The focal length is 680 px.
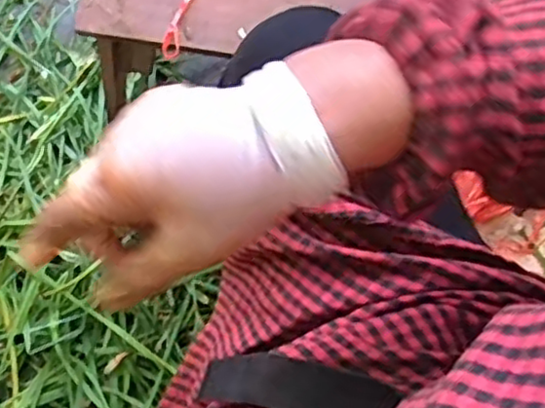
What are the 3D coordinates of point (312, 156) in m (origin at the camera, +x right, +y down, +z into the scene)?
(0.015, -0.019, 0.279)

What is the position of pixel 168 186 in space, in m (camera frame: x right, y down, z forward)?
(-0.044, -0.007, 0.285)

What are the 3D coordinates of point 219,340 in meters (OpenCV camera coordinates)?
(-0.043, 0.108, 0.548)

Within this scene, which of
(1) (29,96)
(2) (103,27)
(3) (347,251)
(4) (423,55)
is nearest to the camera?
(4) (423,55)

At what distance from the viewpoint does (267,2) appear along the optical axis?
1.958ft

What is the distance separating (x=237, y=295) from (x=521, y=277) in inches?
7.72

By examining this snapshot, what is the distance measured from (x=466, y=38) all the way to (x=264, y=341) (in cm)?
28.4

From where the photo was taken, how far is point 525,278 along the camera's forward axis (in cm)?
46.2

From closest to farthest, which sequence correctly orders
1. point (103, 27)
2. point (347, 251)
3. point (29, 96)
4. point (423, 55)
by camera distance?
point (423, 55) < point (347, 251) < point (103, 27) < point (29, 96)

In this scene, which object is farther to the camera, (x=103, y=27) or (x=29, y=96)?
(x=29, y=96)

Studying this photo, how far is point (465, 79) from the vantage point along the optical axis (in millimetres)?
269

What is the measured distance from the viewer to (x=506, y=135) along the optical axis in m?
0.29

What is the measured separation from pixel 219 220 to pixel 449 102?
0.10m

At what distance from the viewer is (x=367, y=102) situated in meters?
0.28

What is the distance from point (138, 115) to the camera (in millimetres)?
305

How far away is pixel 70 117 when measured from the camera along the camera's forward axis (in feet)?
2.67

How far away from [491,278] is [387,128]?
20.8 cm

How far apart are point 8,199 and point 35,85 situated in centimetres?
16.4

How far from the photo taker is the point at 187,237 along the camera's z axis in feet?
0.96

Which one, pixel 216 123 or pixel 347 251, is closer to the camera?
pixel 216 123

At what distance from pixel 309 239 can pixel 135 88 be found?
47.2 cm

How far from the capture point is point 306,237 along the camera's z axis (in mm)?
470
